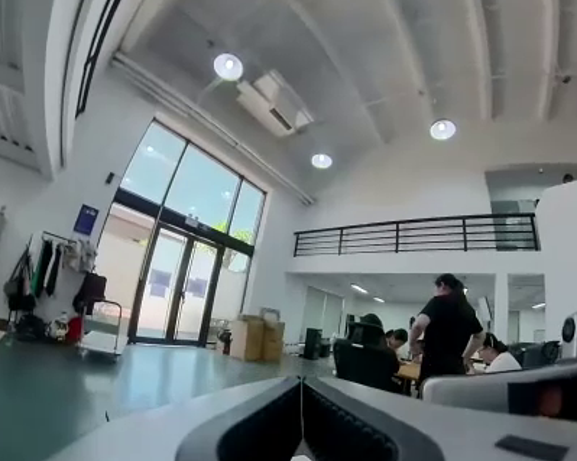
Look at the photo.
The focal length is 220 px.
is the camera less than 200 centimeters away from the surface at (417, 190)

nope

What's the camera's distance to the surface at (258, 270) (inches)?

Somewhere near 218.8 inches.

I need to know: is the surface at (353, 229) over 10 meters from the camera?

nope

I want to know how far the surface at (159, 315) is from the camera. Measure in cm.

Approximately 375.6 centimeters.

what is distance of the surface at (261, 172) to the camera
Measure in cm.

That's 600.1 centimeters.

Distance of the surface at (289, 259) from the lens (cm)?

Its depth is about 651.7 centimeters.

